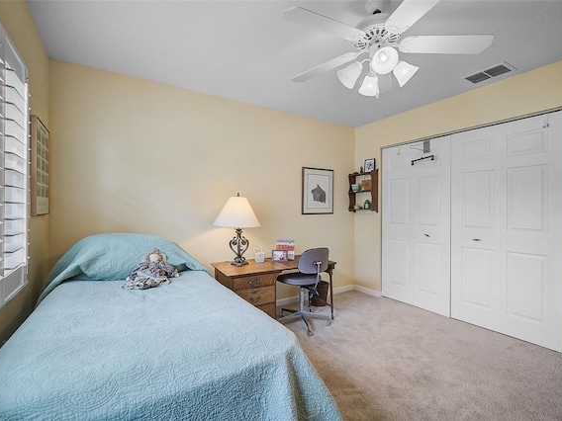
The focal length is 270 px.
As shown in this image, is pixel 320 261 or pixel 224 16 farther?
pixel 320 261

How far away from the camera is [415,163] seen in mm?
3477

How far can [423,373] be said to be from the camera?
81.4 inches

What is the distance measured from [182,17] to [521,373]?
360 cm

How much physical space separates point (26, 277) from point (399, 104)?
3765 mm

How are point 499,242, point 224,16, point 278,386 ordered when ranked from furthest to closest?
point 499,242
point 224,16
point 278,386

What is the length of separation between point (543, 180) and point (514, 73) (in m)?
1.04

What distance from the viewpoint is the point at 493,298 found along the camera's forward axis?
2.78 meters

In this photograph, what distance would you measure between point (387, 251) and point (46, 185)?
3.82 meters

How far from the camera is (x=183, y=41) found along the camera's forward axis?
2066mm

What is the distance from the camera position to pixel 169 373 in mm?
904

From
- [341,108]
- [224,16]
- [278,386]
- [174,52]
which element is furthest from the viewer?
[341,108]

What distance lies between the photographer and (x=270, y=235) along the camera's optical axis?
3493 millimetres

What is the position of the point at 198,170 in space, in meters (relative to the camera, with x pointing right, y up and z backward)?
(-0.90, 0.44, -2.98)

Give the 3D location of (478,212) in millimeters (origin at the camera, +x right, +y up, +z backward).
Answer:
(2150, -27, -2898)

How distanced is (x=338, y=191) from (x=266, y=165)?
1.28 metres

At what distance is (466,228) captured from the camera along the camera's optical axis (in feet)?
9.83

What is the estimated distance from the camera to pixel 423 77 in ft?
8.49

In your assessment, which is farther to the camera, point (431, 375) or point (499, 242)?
point (499, 242)

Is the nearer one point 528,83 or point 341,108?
point 528,83

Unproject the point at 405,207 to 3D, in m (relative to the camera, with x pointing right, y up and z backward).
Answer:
(1.68, 0.05, -3.61)

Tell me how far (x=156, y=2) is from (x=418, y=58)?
200 centimetres

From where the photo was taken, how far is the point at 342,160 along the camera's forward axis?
4.13 meters
